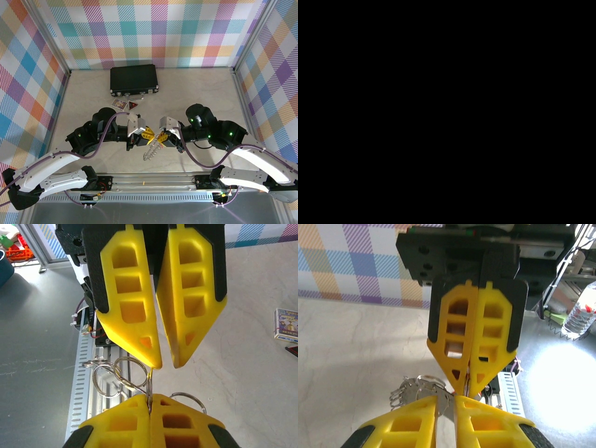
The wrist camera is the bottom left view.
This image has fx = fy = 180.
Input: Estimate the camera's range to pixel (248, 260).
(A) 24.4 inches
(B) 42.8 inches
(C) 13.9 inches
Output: A
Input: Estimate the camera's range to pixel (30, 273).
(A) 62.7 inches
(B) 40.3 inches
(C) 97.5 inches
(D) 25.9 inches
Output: D
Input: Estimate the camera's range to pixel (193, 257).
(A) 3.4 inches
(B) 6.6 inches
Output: A
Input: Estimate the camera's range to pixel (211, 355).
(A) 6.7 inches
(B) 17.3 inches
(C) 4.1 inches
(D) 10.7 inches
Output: B
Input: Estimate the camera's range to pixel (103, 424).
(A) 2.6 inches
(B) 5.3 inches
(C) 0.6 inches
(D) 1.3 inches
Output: A
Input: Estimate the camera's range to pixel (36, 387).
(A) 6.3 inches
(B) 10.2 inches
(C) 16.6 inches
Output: C
